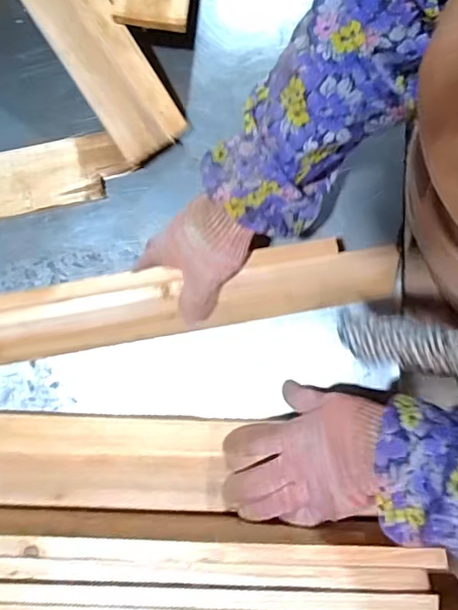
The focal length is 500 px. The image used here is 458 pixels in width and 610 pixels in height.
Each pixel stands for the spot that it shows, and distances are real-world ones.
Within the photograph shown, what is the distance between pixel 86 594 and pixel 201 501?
118 millimetres

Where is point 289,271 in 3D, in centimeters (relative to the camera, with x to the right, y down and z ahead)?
(6.0, -3.8, 49.2)

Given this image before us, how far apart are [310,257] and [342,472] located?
190mm

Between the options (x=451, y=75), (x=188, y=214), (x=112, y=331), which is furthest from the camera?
(x=112, y=331)

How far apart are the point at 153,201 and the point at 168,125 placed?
0.089 metres

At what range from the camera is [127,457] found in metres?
0.537

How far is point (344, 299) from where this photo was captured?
0.532 metres

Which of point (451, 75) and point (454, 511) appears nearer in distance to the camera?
point (451, 75)

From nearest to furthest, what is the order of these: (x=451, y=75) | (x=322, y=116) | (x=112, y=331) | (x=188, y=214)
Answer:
(x=451, y=75), (x=322, y=116), (x=188, y=214), (x=112, y=331)

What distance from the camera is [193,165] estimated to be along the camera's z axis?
567 millimetres

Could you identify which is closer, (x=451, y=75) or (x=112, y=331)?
(x=451, y=75)

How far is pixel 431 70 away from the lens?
248 mm

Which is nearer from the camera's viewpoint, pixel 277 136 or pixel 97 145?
pixel 277 136

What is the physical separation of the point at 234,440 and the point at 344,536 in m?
0.122

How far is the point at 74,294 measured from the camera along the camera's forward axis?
1.596 feet

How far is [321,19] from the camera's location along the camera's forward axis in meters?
0.318

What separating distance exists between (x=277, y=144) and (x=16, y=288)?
13.38 inches

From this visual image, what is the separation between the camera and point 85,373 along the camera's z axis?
56.4 cm

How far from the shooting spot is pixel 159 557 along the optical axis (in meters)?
0.473

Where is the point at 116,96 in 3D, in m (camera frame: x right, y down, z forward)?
(-0.124, -0.232, 0.512)

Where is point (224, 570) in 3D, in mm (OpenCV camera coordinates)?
(-1, 202, 469)

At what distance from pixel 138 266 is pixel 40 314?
0.097m

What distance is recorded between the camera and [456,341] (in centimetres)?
27.6
